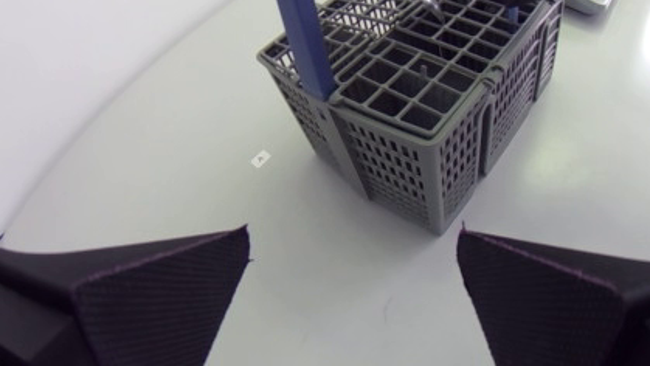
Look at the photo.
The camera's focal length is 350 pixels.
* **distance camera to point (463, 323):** 211 millimeters
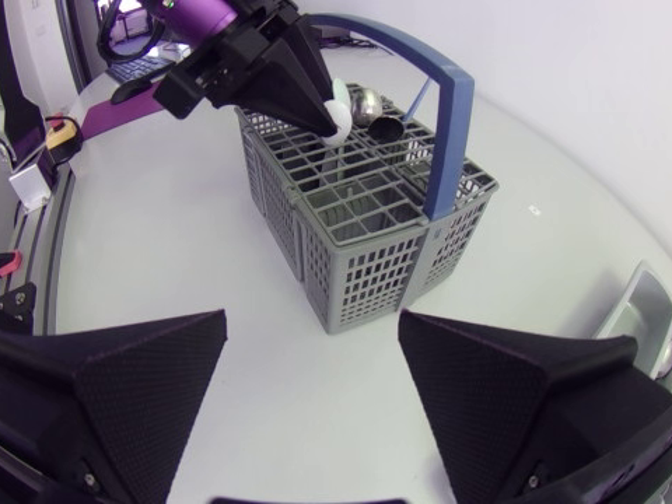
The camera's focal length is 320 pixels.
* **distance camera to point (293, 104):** 171 millimeters
